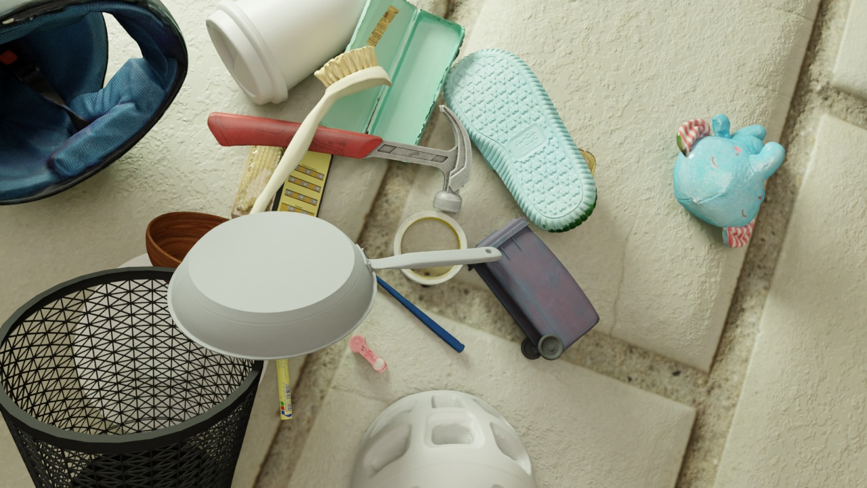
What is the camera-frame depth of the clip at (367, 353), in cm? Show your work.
Opposite edges: (351, 336), (383, 371)
True span parallel to the image plane ≈ 5.8 cm
Span in the image = sqrt((383 - 351)^2 + (371 - 336)^2) = 47 px
Focal length ≈ 620 px
Depth = focal length * true span / span in the image = 620 * 5.8 / 47 = 76.5 cm
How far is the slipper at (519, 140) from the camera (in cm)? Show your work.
Opposite edges: (466, 56), (583, 221)
True span parallel to the image plane ≈ 25.4 cm
Span in the image = sqrt((583 - 466)^2 + (221 - 56)^2) = 202 px
Depth = focal length * true span / span in the image = 620 * 25.4 / 202 = 78.0 cm
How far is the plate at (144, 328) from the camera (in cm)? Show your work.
Opposite edges: (74, 363), (250, 363)
True span parallel to the image plane ≈ 20.9 cm
Span in the image = 250 - 74 = 176 px
Depth = focal length * true span / span in the image = 620 * 20.9 / 176 = 73.6 cm
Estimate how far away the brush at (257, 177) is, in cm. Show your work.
Opposite edges: (268, 146), (245, 214)
True span parallel to the image plane ≈ 8.9 cm
Span in the image = sqrt((268 - 245)^2 + (214 - 146)^2) = 72 px
Depth = focal length * true span / span in the image = 620 * 8.9 / 72 = 76.6 cm
